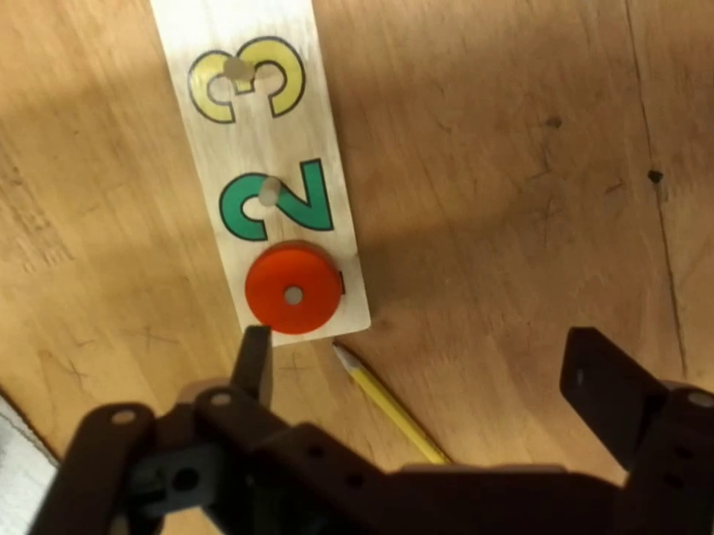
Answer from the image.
Q: How much more distant from the viewpoint is the yellow pencil near (393, 411) than the wooden board near (254, 141), in m? No need to be exact. Tell me briefly.
A: The yellow pencil near (393, 411) is farther by 0.05 m.
Q: Depth of pixel (336, 134) from the viewer, in m? No need to be exact. Tell me briefly.
A: Its depth is about 0.21 m.
Q: Could you check if pixel (468, 336) is closer to the camera than 0.48 m?
A: Yes
Q: Straight-line distance, the wooden board near (254, 141) to the yellow pencil near (393, 411), in m? No need to be exact. Tell me briefly.
A: About 0.13 m apart.
Q: What's the depth of pixel (367, 369) in this frame, in m? No need to be exact. Tell me briefly.
A: 0.24 m from the camera.
Q: Distance of pixel (413, 142) from the lens, in m? No need to be exact. Tell me briefly.
A: The camera is 0.21 m from pixel (413, 142).
Q: Depth to pixel (372, 504), please. In m, please. No need to be exact. Tell me briefly.
A: It's roughly 0.08 m from the lens.
Q: which is nearer, pixel (480, 458) or pixel (457, 172)
Tell me briefly.
A: I'd say pixel (457, 172).
